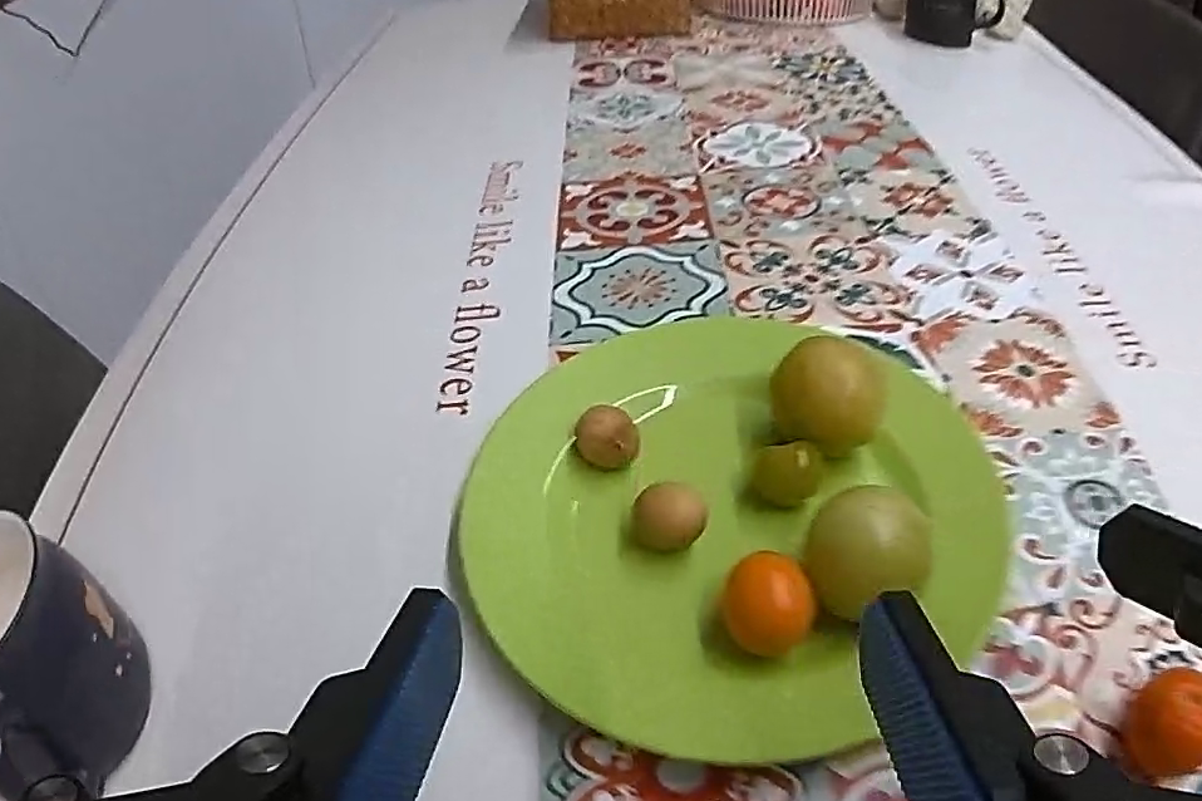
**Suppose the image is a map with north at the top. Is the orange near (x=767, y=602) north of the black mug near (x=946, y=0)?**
no

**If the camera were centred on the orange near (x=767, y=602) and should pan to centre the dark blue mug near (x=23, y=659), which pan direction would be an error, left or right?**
right

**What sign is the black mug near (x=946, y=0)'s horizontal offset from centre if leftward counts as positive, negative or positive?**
negative

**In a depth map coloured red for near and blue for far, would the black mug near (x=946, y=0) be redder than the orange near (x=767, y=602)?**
no

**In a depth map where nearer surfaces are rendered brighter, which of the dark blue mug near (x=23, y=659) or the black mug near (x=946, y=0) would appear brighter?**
the dark blue mug

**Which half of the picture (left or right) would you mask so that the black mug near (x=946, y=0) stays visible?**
left

